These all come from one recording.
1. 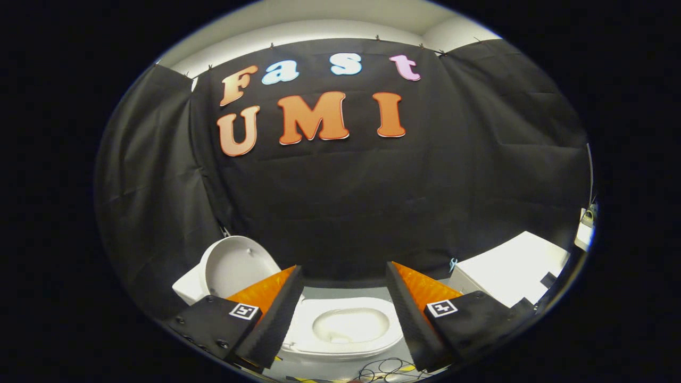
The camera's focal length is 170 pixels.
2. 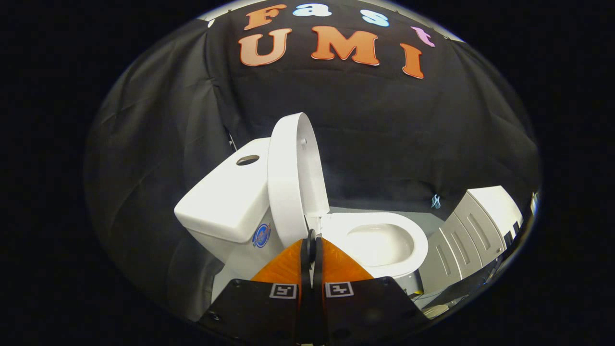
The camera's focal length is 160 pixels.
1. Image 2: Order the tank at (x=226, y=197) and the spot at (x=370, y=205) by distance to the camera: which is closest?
the tank at (x=226, y=197)
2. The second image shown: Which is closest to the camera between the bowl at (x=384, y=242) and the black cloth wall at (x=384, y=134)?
the bowl
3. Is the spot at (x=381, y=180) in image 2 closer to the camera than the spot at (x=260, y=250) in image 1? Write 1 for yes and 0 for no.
0
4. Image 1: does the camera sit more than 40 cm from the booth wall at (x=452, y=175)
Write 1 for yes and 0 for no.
1
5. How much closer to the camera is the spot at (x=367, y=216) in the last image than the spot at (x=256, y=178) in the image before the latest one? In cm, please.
34.0 cm
